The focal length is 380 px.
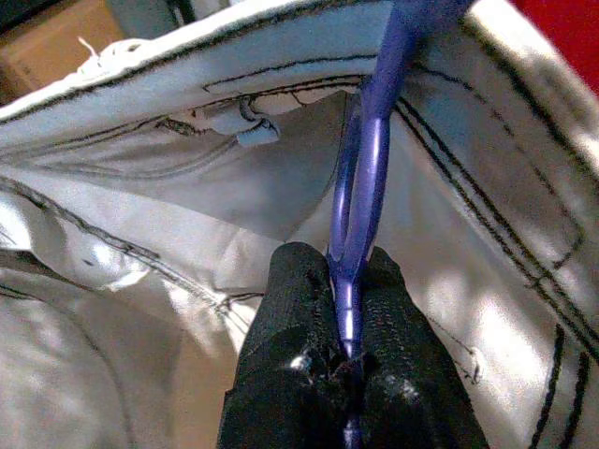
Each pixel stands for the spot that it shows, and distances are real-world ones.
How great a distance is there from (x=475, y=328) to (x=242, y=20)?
100 millimetres

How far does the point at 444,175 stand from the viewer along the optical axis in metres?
0.08

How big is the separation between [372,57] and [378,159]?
0.061 feet

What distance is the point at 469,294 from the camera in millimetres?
109

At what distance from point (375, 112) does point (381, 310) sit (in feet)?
0.11

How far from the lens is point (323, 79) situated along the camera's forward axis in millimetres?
77

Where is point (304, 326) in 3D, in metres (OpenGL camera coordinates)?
(0.001, -0.018, -0.064)

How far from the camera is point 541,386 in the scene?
0.310 feet

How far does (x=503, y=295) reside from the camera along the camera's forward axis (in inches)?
3.87

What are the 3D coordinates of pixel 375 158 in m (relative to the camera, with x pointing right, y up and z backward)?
(0.013, 0.011, -0.066)

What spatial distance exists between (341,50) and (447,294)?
0.08 m

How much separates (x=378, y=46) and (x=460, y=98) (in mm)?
17

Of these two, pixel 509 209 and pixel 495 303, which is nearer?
pixel 509 209

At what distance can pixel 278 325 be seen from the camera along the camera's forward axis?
6.5cm

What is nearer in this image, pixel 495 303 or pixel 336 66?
pixel 336 66

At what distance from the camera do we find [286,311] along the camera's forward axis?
67mm

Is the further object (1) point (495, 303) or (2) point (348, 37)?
(1) point (495, 303)

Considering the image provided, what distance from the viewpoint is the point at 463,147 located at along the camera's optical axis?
75mm

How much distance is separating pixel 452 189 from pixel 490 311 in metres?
0.04

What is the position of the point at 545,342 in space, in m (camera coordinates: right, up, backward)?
(0.058, -0.029, -0.090)

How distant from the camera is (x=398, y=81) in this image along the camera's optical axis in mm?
60
